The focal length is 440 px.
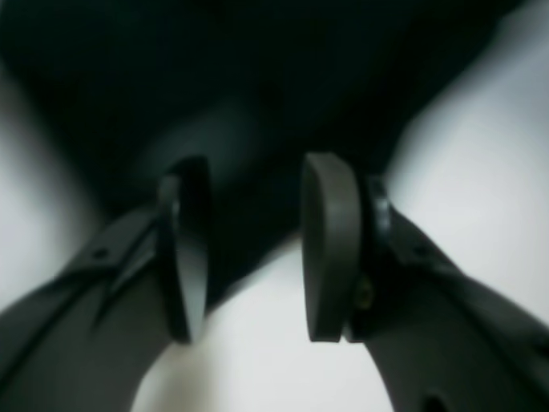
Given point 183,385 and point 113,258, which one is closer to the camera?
point 113,258

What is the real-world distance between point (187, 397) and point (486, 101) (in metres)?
0.18

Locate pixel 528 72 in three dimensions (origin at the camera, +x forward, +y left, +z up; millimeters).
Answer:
(196, -113, 59)

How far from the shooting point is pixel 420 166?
193 millimetres

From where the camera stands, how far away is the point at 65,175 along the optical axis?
17.1 centimetres

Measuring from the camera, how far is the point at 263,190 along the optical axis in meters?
0.18

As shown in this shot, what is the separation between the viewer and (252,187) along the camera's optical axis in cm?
17.6

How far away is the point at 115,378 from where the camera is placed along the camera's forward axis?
82 mm

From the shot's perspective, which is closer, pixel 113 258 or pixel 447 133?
pixel 113 258

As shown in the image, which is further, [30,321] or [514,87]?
[514,87]

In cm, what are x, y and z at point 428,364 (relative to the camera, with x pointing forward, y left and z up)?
(7.6, -2.7, -2.8)

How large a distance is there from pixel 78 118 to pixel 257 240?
3.38 inches

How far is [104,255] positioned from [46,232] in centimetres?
10.7

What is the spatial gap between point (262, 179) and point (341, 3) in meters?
0.09

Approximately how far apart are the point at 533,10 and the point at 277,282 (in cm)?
16.8

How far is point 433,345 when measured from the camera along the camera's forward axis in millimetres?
74

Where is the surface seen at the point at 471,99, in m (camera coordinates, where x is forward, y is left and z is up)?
(0.196, -0.088, 0.047)

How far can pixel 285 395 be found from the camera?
0.587 ft

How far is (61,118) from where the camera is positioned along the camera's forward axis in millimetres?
171

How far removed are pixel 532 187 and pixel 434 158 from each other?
0.140 ft

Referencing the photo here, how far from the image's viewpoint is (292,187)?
178mm
